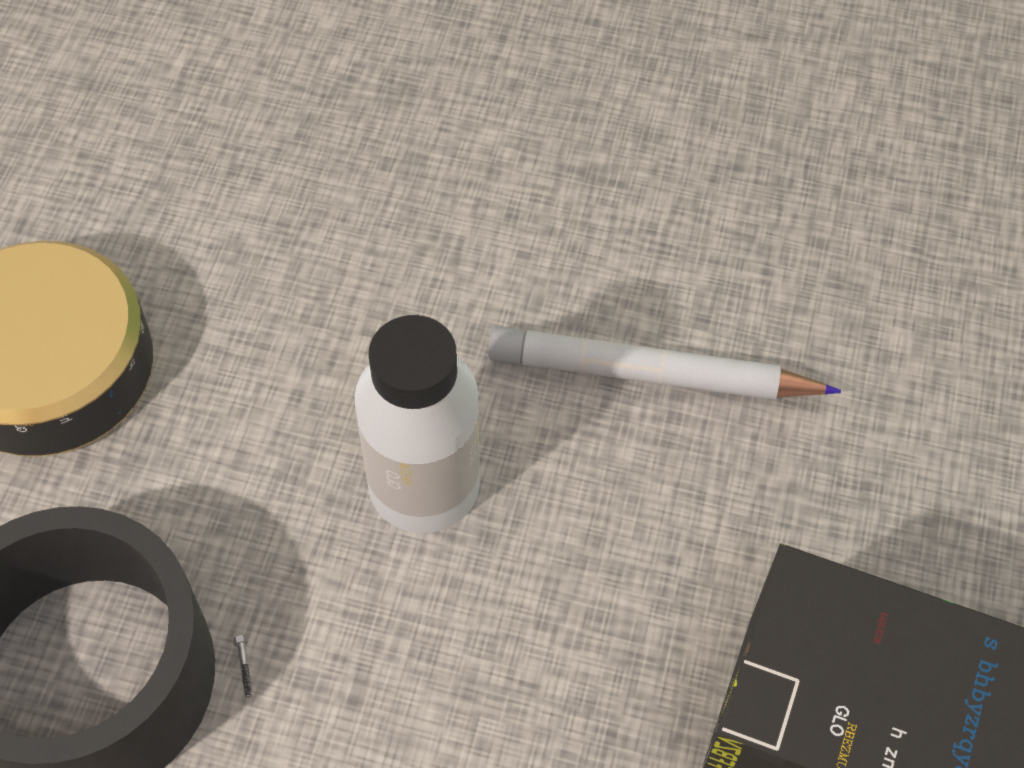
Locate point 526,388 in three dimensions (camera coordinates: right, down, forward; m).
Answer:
(0.006, 0.002, 0.637)

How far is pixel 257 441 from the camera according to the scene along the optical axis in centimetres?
62.3

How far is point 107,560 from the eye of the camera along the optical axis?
57.5cm

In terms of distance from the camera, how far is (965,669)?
503mm

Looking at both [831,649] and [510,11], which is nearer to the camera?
[831,649]

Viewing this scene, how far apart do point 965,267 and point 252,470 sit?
0.314m

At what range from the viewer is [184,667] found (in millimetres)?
528

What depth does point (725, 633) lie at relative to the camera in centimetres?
58.5

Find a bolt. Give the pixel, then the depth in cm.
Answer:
(246, 680), 57.0 cm

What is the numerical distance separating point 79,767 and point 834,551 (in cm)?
28.9

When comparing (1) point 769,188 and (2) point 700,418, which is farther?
(1) point 769,188

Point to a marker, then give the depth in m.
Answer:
(650,364), 0.628 m

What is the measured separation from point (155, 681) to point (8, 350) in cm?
15.7

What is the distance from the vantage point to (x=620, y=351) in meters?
0.629

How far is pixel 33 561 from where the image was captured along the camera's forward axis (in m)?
0.566

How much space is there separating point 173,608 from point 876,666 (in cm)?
23.7

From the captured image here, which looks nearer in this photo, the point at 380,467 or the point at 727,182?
the point at 380,467

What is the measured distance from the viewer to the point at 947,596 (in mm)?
593

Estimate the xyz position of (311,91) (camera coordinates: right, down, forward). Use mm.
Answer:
(-92, -134, 714)
